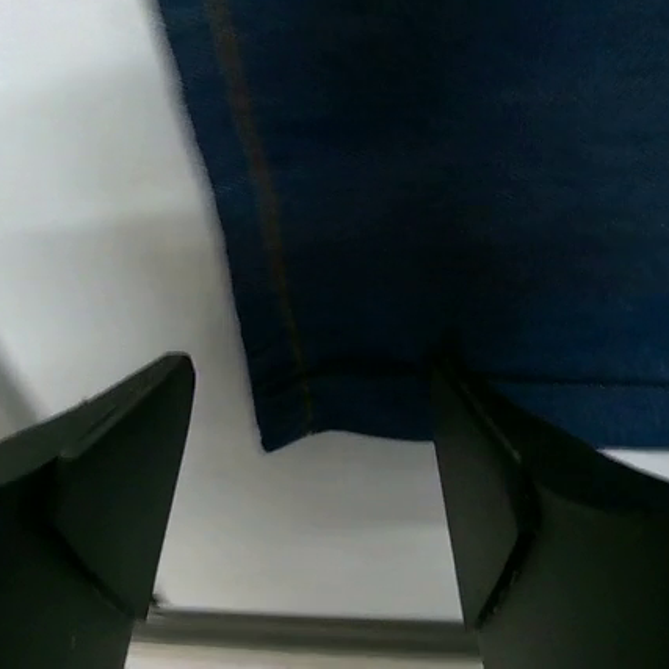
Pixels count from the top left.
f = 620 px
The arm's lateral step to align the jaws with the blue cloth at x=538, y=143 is 4cm right.
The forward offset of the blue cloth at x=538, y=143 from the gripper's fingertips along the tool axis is 1cm.
